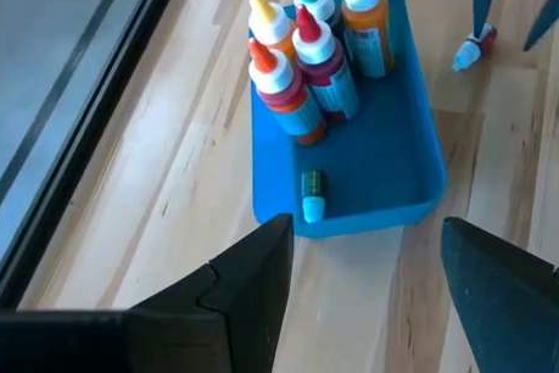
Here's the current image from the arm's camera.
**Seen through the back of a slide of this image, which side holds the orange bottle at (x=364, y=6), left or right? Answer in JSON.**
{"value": "left"}

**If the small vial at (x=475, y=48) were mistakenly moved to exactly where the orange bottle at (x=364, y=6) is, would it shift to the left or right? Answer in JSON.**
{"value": "left"}

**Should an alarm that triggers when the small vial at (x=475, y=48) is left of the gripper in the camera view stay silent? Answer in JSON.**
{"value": "yes"}

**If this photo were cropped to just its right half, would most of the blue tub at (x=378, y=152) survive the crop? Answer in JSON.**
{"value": "yes"}

